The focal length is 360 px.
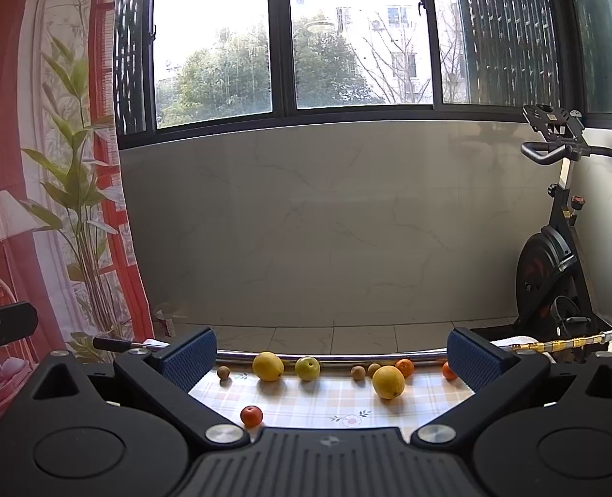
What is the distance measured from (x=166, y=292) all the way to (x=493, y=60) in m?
2.109

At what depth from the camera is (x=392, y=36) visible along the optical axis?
4.839 feet

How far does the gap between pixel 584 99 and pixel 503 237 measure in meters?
0.875

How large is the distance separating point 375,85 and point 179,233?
1204 millimetres

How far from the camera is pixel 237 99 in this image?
1.682m

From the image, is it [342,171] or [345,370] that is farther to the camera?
[342,171]

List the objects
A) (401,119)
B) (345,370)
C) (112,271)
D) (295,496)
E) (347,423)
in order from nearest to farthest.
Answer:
(295,496) < (347,423) < (345,370) < (112,271) < (401,119)

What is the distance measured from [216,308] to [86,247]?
96.5cm

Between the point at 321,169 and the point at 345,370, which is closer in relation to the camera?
the point at 345,370

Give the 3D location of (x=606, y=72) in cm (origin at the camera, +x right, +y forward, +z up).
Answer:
(146.0, 114.7, 86.7)

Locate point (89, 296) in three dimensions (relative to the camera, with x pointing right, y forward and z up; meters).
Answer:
(-0.675, 0.971, -0.149)

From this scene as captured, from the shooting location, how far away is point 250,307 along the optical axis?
5.966 ft

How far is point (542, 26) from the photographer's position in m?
1.330

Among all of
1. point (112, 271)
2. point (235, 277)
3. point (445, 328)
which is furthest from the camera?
point (235, 277)

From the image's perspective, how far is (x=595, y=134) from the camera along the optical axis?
3.483 ft

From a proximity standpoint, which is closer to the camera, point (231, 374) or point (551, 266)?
point (231, 374)

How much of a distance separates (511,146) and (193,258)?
64.01 inches

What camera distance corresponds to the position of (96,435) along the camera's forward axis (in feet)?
0.166

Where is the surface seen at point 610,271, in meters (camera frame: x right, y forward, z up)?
(1.195, 1.050, -0.101)

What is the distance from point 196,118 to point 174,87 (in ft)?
0.741

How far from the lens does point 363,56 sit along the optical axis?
5.026 ft

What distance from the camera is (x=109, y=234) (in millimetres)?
1055

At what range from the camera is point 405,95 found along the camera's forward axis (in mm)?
1557
